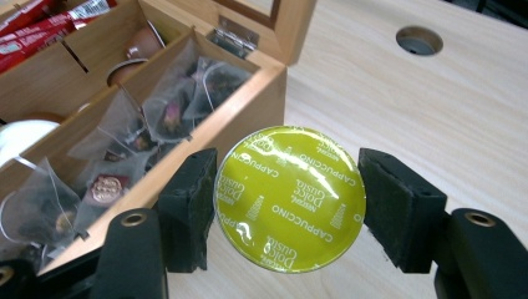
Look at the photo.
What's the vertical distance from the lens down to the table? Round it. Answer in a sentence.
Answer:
The lens's height over the table is 0.21 m.
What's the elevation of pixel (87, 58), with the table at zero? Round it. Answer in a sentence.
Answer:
Relative to the table, the height of pixel (87, 58) is 0.05 m.
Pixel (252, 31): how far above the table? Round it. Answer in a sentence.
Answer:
Relative to the table, the height of pixel (252, 31) is 0.08 m.
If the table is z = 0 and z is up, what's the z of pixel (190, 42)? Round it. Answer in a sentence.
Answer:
Relative to the table, the height of pixel (190, 42) is 0.07 m.
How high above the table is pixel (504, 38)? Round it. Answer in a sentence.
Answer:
Relative to the table, the height of pixel (504, 38) is 0.00 m.
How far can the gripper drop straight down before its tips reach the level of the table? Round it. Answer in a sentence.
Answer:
To bring its tips level with the table, the hand must descend 0.10 m.
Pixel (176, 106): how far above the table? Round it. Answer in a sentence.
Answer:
Measured up from the table, pixel (176, 106) is at 0.06 m.
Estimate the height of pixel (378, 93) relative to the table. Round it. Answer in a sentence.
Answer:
Relative to the table, the height of pixel (378, 93) is 0.00 m.
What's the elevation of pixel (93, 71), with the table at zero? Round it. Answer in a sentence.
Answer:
Measured up from the table, pixel (93, 71) is at 0.04 m.
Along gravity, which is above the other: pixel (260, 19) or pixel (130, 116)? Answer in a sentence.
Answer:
Of pixel (260, 19) and pixel (130, 116), pixel (260, 19) is higher.
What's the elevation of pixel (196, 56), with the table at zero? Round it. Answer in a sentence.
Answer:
Relative to the table, the height of pixel (196, 56) is 0.06 m.
